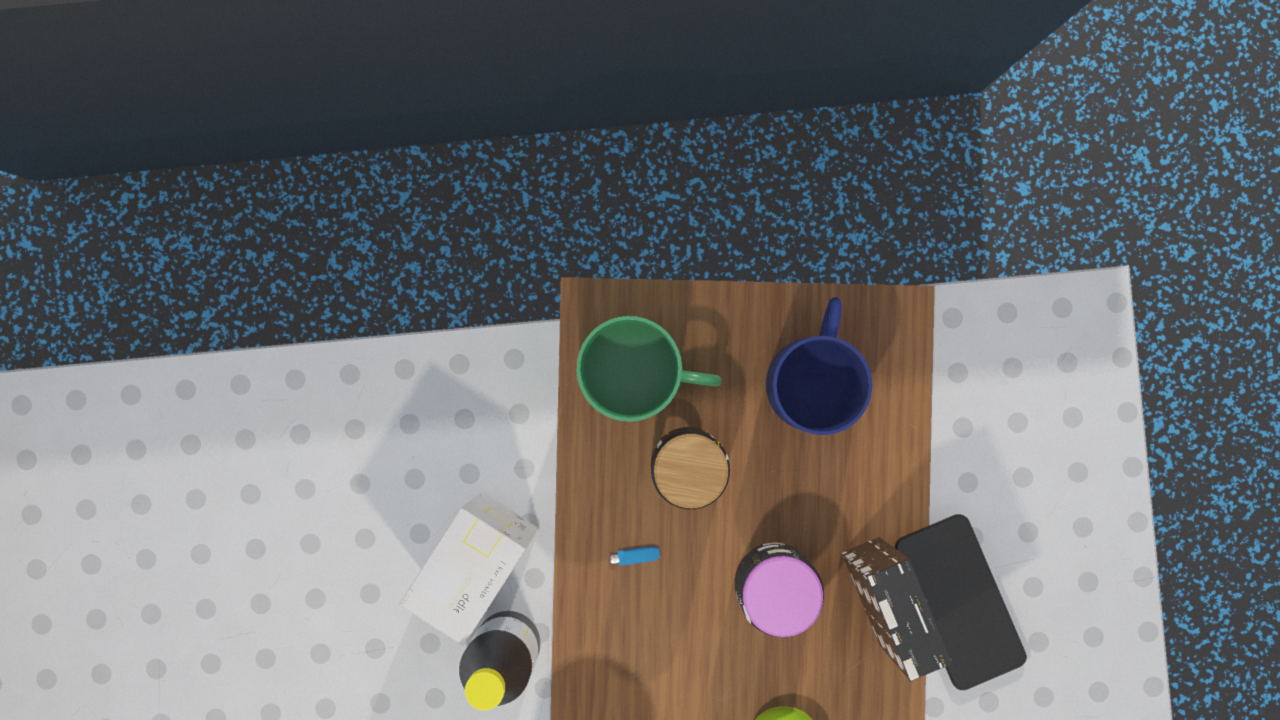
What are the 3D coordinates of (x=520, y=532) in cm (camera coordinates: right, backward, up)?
(-10.2, -144.2, -14.7)

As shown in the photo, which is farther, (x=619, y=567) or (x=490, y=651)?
(x=619, y=567)

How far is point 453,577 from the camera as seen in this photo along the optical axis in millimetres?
1368

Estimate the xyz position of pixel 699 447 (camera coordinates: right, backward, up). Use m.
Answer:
(0.050, -1.432, -0.074)

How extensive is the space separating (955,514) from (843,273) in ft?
2.21

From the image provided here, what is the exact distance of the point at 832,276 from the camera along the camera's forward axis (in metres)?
2.17

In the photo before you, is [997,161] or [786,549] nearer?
[786,549]

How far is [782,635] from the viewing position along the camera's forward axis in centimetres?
144.1

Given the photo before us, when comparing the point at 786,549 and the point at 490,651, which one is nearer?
the point at 490,651

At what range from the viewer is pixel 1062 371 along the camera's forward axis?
1548 mm

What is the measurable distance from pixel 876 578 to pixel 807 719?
201mm

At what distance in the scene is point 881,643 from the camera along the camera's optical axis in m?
1.51

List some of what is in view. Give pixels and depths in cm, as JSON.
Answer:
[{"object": "box", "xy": [469, 567], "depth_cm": 136.8}, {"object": "plug", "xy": [635, 555], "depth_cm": 153.8}]

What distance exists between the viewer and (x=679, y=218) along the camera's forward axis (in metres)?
2.17

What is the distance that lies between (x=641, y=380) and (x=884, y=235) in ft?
2.36

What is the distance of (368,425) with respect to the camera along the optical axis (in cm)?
155.0

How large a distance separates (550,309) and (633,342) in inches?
25.04

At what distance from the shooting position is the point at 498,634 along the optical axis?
4.628 feet
